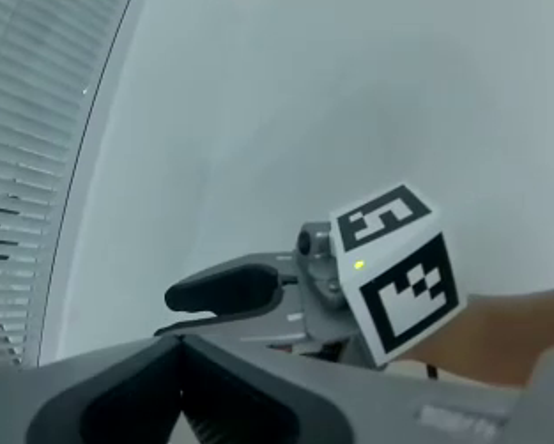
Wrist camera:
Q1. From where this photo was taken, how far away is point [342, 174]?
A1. Around 52.8 cm.

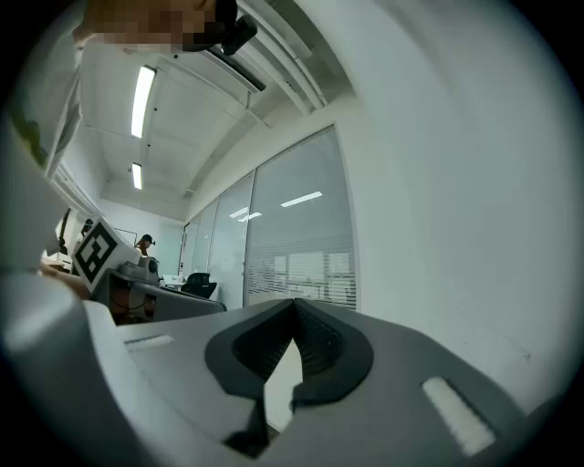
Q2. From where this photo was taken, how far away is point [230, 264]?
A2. Around 156.0 cm.

